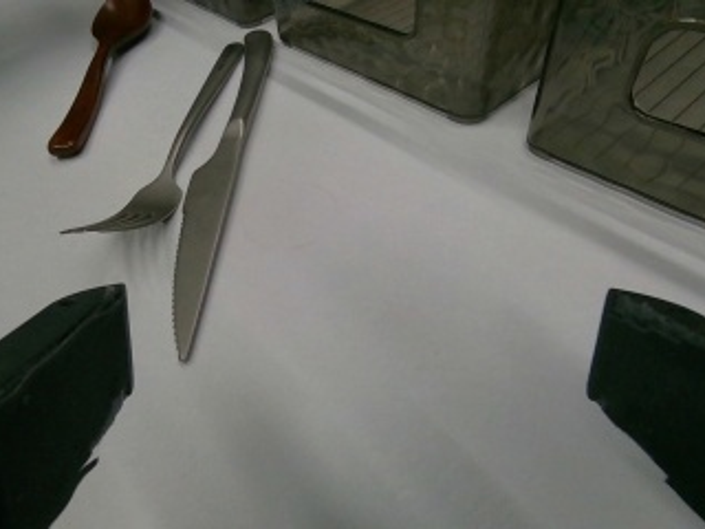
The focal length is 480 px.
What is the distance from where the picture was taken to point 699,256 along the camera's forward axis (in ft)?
0.540

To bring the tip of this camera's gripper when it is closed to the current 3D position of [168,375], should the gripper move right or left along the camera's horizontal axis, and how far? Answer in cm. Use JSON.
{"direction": "left", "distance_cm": 5.8}

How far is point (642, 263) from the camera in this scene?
0.540 ft

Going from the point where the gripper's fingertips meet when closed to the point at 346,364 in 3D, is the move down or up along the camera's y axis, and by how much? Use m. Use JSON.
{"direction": "down", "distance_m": 0.024}

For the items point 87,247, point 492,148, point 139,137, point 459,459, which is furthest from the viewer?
point 139,137

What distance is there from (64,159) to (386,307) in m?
0.186

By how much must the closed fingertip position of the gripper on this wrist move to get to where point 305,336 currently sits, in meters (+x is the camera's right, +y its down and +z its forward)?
(-0.014, 0.017, 0.043)

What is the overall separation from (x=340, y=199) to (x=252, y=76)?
0.115m

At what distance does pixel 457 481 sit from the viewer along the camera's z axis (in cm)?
12.4

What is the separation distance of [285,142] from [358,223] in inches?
2.59

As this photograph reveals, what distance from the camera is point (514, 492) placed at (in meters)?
0.122

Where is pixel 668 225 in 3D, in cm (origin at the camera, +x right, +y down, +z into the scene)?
(10.8, -1.3, 17.4)

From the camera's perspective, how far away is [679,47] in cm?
15.3

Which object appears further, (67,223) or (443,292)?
(67,223)

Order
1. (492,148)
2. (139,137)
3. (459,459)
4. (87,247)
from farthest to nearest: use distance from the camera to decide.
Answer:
(139,137), (492,148), (87,247), (459,459)

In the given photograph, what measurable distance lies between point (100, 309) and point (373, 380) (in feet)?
0.291

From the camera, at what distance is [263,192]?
0.665ft

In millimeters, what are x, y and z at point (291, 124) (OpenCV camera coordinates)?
(-30, -69, 234)

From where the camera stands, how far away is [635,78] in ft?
0.535

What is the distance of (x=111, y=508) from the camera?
4.88 inches

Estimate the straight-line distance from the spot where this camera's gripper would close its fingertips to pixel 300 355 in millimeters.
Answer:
47

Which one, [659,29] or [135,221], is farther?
[135,221]

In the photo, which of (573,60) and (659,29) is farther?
(573,60)

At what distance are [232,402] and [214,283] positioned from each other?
0.048 m

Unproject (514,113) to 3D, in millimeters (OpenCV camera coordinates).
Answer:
(73, -69, 225)

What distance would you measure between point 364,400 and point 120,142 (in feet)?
0.618

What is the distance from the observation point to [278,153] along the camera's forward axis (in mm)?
220
